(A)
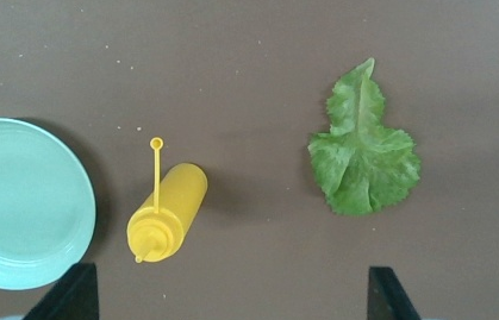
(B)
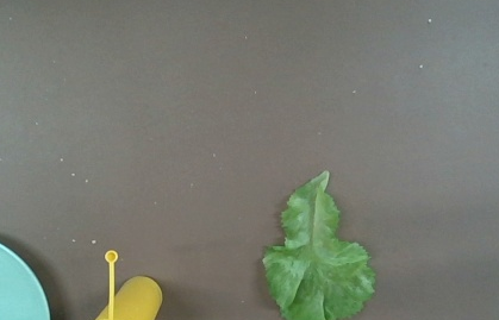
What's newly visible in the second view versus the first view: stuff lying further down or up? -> Up.
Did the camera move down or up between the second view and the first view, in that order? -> Down.
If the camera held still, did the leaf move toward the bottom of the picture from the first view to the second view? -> Yes.
